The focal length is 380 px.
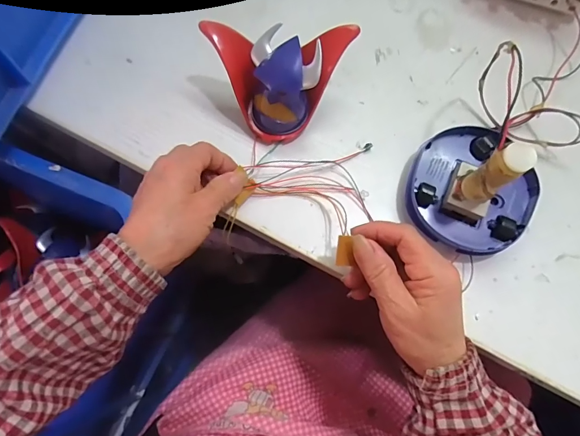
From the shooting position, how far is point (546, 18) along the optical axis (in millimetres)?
419

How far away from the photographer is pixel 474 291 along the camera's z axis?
12.89 inches

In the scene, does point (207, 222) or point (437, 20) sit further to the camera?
point (437, 20)

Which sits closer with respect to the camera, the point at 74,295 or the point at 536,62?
the point at 74,295

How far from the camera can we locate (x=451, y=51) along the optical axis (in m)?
0.403

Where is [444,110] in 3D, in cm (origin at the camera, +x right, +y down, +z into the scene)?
(15.5, -10.8, 38.2)

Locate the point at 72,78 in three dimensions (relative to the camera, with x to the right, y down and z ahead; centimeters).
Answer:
(-21.2, -13.6, 37.2)

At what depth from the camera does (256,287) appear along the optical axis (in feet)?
3.340

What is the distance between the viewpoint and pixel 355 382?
465mm

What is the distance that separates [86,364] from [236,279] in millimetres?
755

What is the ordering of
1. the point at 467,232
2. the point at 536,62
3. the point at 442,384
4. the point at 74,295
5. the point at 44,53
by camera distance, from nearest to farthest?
the point at 74,295
the point at 442,384
the point at 467,232
the point at 44,53
the point at 536,62

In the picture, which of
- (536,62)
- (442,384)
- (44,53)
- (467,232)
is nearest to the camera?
(442,384)

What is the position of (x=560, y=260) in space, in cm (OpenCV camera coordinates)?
(23.9, 3.8, 33.6)

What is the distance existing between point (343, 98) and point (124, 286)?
0.268 metres

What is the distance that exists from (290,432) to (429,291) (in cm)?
22.3

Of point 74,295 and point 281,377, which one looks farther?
point 281,377

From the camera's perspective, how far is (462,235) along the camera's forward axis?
1.054ft

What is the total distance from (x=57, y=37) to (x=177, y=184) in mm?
240

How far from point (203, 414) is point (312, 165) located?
28.1 cm

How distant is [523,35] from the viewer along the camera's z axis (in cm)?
41.4

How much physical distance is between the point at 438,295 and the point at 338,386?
0.856ft

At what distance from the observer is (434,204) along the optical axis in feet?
1.087

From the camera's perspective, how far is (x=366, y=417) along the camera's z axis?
1.507 ft
